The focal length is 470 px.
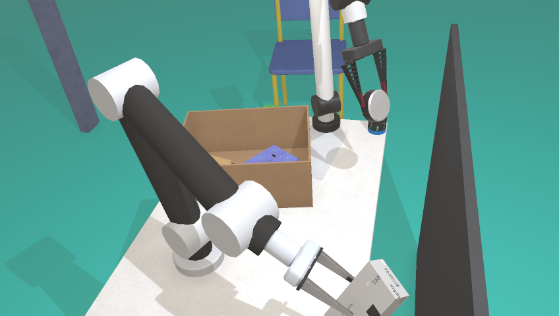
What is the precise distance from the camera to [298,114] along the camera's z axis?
154.8 cm

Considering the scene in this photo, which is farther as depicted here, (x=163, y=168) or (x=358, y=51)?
(x=358, y=51)

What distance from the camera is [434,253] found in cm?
132.2

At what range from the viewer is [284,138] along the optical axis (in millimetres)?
1610

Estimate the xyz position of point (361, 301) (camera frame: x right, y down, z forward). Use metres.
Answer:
(0.150, 0.263, 0.862)

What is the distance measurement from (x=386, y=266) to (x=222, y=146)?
35.49 inches

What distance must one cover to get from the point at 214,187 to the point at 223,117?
692mm

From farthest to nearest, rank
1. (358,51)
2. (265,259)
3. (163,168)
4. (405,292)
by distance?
(265,259), (358,51), (163,168), (405,292)

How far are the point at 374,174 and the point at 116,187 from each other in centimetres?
169.4

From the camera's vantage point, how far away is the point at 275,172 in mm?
1323

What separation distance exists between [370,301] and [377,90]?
598 millimetres

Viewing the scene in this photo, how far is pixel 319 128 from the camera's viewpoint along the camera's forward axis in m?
1.689

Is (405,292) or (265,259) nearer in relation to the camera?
(405,292)

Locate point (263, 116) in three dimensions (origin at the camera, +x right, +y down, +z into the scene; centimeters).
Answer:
(-5.3, -13.8, 155.7)

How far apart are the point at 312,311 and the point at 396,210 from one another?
133.8cm

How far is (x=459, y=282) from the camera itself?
819 millimetres

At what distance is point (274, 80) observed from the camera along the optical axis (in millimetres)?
2696

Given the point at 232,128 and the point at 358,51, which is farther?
the point at 232,128

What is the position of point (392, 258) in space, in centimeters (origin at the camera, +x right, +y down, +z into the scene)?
(50.7, 45.0, 211.3)

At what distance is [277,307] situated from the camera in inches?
44.58

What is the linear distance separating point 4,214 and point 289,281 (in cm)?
227.6

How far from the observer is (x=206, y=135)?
5.284 ft

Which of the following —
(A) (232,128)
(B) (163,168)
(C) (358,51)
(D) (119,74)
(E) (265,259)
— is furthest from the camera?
(A) (232,128)
